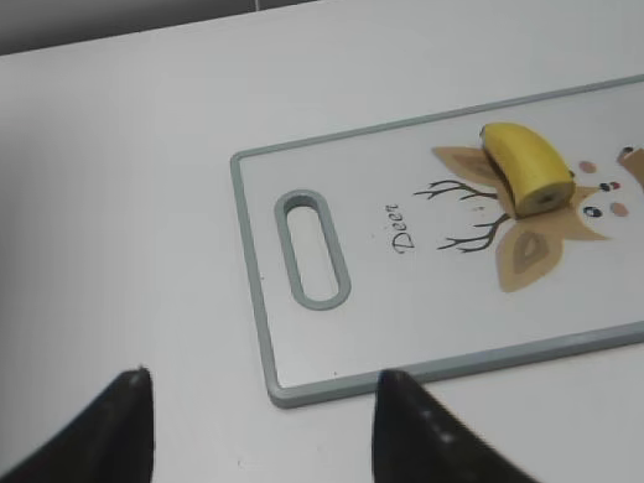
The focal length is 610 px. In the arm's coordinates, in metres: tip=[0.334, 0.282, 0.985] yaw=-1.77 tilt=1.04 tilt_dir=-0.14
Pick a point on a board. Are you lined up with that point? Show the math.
Board: pixel (396, 336)
Where the gripper would land if lowered vertically: below the picture
Error right in the picture ≈ 0.067 m
Error up in the picture ≈ 0.139 m
Picture right, in the arm's axes = (cos(yaw), sin(yaw)) = (cos(-1.77), sin(-1.77)) = (-0.198, -0.980)
Picture up, in the arm's axes = (-sin(yaw), cos(yaw)) = (0.980, -0.198)
Move = error right × picture right + error up × picture up = 0.067 × (-0.198, -0.980) + 0.139 × (0.980, -0.198) = (0.123, -0.093) m
New position = tip + move = (0.334, 0.282) + (0.123, -0.093) = (0.457, 0.189) m
Distance to move = √(0.123² + (-0.093)²) = 0.154 m
Lined up (within 0.02 m)? 0.154 ≥ 0.02, so no
